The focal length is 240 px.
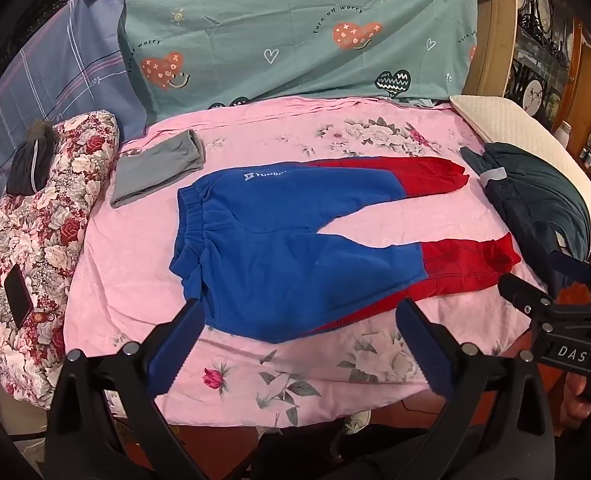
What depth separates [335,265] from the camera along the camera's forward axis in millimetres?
314

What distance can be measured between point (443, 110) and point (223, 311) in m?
0.94

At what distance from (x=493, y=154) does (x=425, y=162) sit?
0.30 metres

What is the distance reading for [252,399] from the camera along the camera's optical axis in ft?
0.75

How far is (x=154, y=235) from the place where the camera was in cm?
39.5

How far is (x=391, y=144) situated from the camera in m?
0.53

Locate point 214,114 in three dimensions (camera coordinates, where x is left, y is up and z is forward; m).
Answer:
(0.243, 0.371, 0.604)

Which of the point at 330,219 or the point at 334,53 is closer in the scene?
the point at 330,219

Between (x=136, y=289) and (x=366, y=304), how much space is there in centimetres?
36.1

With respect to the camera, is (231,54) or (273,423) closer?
(273,423)

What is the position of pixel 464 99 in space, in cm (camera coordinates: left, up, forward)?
(-62.9, 51.9, 59.3)

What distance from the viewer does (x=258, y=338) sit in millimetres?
273

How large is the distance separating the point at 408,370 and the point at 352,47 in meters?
0.78

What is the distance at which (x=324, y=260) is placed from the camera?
32.0cm

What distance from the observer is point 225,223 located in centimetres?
37.4

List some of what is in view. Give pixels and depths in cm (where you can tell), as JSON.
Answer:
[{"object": "white pillow", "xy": [510, 127]}, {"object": "floral quilt", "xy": [51, 227]}, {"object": "phone", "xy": [18, 296]}, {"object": "pink floral sheet", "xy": [119, 265], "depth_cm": 35.7}, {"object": "dark green garment", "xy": [537, 204]}, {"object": "folded grey garment", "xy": [158, 173], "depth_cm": 46.7}]

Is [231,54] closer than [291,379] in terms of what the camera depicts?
No

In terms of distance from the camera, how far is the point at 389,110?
0.62 metres
